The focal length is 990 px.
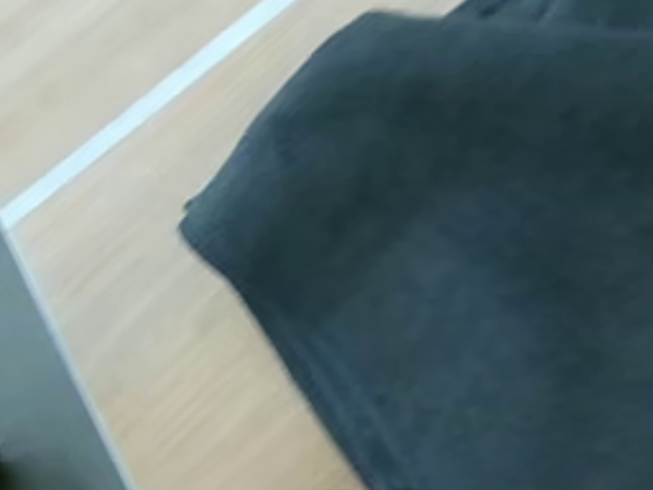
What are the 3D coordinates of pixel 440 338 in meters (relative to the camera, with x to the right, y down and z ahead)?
(0.040, 0.032, 0.340)

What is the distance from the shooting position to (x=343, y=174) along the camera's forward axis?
1.235 ft

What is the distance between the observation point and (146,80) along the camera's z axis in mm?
452

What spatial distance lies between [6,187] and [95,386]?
11.3 cm

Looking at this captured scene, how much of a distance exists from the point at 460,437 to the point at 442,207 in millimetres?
87

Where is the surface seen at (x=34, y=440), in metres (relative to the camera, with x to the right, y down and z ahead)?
(-0.356, 0.243, 1.290)

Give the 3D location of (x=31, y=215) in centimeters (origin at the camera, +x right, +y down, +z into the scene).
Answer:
(-12.0, -1.2, 43.6)

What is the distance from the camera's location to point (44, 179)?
44.3 cm

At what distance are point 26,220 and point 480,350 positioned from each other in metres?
0.208

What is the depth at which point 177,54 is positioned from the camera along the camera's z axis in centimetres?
45.4

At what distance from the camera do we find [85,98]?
1.506 ft

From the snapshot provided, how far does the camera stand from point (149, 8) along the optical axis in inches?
18.68

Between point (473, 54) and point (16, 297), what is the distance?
1.143 meters

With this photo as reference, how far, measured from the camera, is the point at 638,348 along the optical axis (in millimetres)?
314

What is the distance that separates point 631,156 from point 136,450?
0.673 ft

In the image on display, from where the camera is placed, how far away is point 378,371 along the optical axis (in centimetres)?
34.3

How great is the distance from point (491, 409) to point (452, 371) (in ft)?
0.064

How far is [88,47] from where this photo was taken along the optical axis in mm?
476
